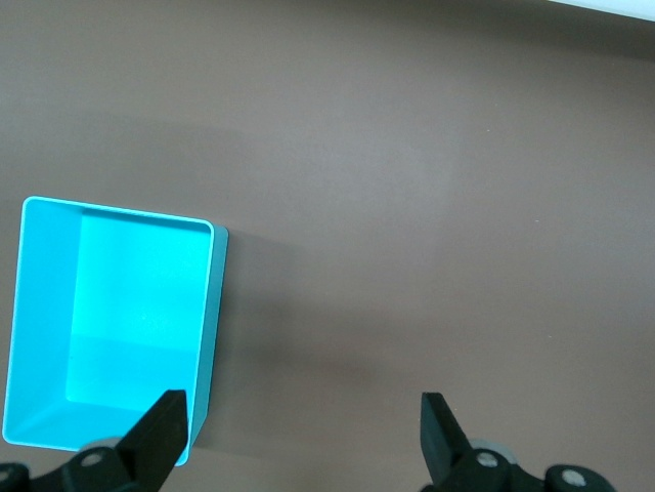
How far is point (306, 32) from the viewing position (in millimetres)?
576

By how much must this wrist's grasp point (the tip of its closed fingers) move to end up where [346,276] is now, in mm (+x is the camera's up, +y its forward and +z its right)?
(23, 435, 34)

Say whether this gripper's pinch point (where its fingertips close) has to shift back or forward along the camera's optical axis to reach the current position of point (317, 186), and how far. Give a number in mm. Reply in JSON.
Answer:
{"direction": "forward", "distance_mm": 427}

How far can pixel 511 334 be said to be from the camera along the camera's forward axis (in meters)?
0.60

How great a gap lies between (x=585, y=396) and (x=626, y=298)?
16.2 cm

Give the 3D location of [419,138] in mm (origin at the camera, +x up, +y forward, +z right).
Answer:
(165, 585, 131)

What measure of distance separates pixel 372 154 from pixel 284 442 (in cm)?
46.3

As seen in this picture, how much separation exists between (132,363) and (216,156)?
0.34m

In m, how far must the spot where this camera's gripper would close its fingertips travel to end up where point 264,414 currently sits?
0.50

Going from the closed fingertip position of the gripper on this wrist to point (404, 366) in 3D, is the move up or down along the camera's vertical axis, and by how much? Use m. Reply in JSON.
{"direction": "down", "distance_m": 0.116}

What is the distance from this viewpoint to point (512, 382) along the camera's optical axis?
0.61m

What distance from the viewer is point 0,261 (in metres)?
0.60

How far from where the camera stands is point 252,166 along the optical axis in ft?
1.94

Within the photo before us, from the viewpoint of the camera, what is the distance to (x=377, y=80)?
1.902ft

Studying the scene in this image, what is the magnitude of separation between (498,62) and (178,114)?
1.568 feet

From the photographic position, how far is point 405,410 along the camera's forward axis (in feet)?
2.01

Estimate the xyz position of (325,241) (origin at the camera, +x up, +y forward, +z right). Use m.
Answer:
(0.014, 0.596, -0.007)

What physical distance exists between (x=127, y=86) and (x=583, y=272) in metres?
0.74

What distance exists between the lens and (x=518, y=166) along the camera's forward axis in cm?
58.7

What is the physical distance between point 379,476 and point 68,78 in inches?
30.26

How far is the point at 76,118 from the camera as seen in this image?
587 mm

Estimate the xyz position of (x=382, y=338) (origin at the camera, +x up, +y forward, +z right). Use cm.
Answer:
(-13.5, 60.6, 7.9)
